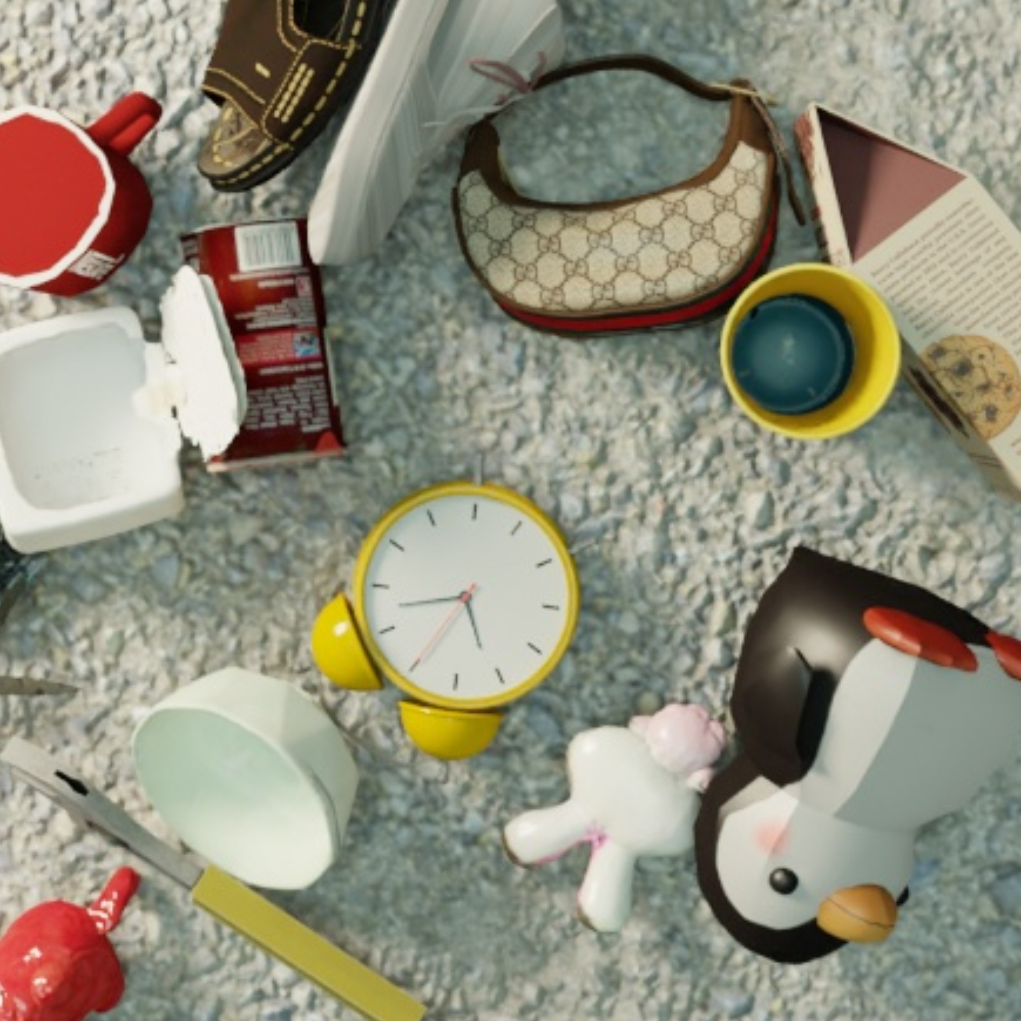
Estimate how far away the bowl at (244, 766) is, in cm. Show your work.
Edges: (137, 779), (358, 779)
True span ≈ 10.9 cm
Apparent span = 358 - 137 = 221 px
Focal length ≈ 2150 px
Distance = focal length × true span / apparent span = 2150 × 10.9 / 221 = 106.0 cm
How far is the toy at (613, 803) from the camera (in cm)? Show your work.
Edges: (724, 732), (578, 903)
True span ≈ 11.1 cm
Apparent span = √((724 - 578)² + (903 - 732)²) = 225 px
Distance = focal length × true span / apparent span = 2150 × 11.1 / 225 = 106.1 cm
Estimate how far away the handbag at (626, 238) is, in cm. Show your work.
Edges: (452, 191), (789, 189)
True span ≈ 16.5 cm
Apparent span = √((789 - 452)² + (191 - 189)²) = 337 px
Distance = focal length × true span / apparent span = 2150 × 16.5 / 337 = 105.3 cm
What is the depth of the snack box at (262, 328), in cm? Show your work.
Edges: (246, 222), (279, 463)
True span ≈ 12.1 cm
Apparent span = √((279 - 246)² + (463 - 222)²) = 243 px
Distance = focal length × true span / apparent span = 2150 × 12.1 / 243 = 107.1 cm
